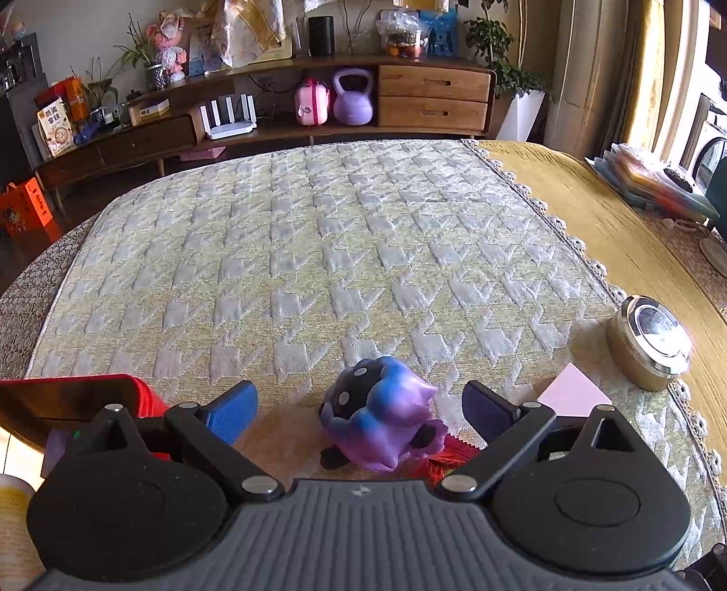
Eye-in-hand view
What's the straight distance from the metal tin at (651, 343) over to the purple toy at (379, 420) (centimetres)? Just the number.
Answer: 19.9
For this image, determine the depth of the metal tin at (651, 343). Give it in centimetres. Just the number.
Answer: 17.0
dist the spot at (127, 387) to the spot at (302, 466) (centimetres)? Just the number.
Answer: 9.4
What depth does the camera see the purple toy at (379, 420) at (centimetres)? Just the number.
Answer: 13.1
which is deeper the spot at (134, 127) or the spot at (405, 328)
Answer: spot at (134, 127)
